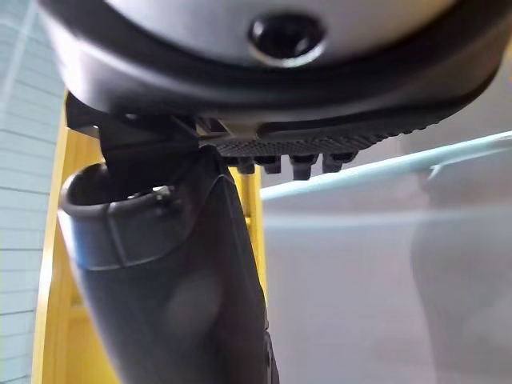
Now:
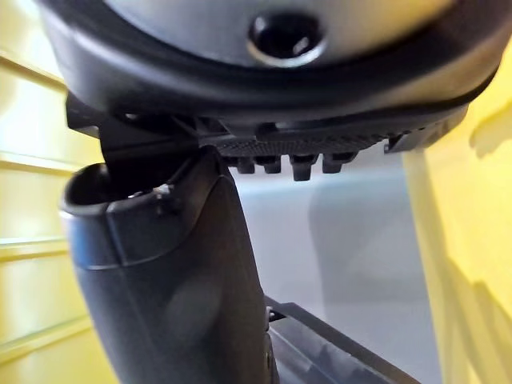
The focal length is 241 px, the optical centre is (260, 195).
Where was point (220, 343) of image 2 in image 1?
on the gripper
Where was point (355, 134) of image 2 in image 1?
on the gripper
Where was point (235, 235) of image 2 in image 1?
on the gripper
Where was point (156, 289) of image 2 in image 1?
on the gripper
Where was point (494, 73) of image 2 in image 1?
on the gripper
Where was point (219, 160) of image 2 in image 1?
on the gripper
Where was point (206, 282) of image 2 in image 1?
on the gripper
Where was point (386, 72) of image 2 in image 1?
on the gripper
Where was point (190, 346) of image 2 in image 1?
on the gripper
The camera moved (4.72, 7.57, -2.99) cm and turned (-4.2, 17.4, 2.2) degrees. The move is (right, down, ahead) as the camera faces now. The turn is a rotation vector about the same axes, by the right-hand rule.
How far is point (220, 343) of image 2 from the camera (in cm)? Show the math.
Same point in image 1: it moves with the camera, so can't triangulate
Depth by eye ≈ 6.6 cm
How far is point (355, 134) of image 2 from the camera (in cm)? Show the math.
Same point in image 1: it moves with the camera, so can't triangulate
Depth by eye ≈ 7.1 cm
